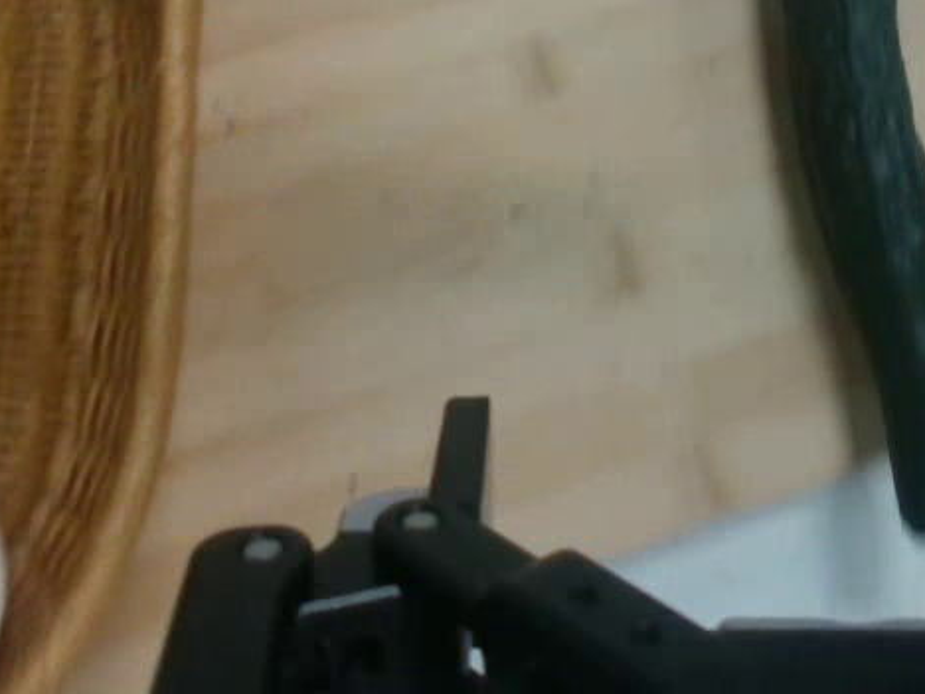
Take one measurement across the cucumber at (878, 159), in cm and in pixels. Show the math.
Actual size ≈ 3.7 cm
Opposite edges: (802, 170), (924, 153)
Size in the image = sqrt((924 - 802)^2 + (170 - 153)^2) = 123 px
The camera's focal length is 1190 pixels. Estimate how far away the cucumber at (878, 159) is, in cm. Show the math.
Distance from the camera = focal length * actual size / size in the image = 1190 * 3.7 / 123 = 35.8 cm
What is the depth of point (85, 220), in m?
0.376
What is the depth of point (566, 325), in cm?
37.6
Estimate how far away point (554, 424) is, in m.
0.368
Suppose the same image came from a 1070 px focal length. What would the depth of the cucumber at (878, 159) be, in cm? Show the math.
Distance from the camera = focal length * actual size / size in the image = 1070 * 3.7 / 123 = 32.2 cm
